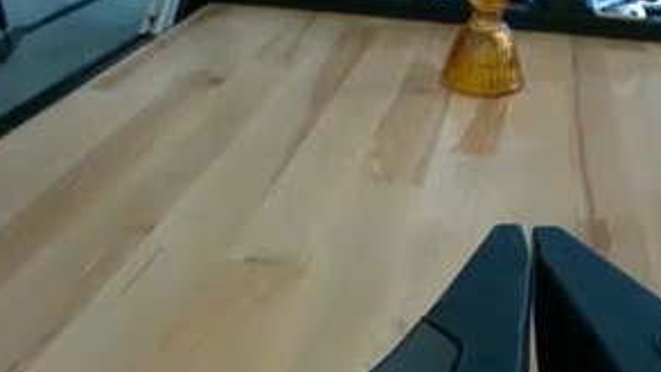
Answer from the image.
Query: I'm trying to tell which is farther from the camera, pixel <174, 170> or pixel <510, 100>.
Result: pixel <510, 100>
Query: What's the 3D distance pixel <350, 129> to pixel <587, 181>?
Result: 0.168 m
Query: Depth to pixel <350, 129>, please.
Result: 0.519 m
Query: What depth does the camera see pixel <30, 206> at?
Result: 0.446 m
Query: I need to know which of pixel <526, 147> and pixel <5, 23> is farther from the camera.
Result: pixel <5, 23>
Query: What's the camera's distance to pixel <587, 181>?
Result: 0.445 m
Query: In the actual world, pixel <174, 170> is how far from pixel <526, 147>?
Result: 0.227 m
